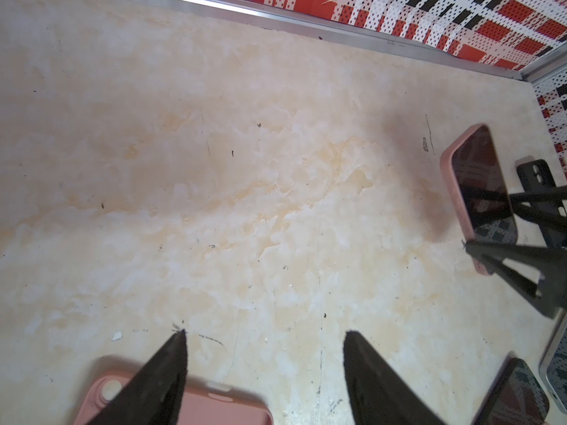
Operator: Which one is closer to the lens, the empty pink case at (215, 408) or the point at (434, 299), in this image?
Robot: The empty pink case at (215, 408)
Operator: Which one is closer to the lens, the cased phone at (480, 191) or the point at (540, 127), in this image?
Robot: The cased phone at (480, 191)
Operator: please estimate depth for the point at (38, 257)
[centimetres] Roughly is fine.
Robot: About 17 cm
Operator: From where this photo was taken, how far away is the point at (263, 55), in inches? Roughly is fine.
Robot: About 12 in
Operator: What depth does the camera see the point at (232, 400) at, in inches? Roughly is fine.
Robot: About 8 in
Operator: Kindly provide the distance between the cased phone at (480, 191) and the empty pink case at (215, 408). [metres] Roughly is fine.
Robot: About 0.32 m
